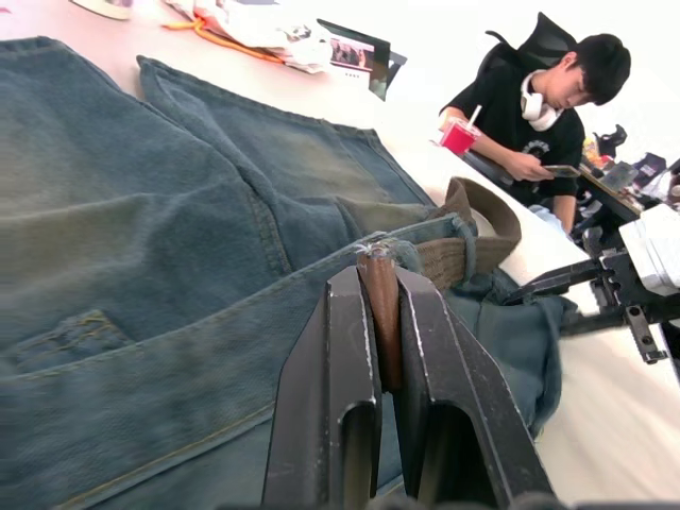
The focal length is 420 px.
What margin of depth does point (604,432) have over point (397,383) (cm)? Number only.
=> 19.5
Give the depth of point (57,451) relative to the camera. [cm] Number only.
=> 12.3
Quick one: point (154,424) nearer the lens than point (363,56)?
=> yes
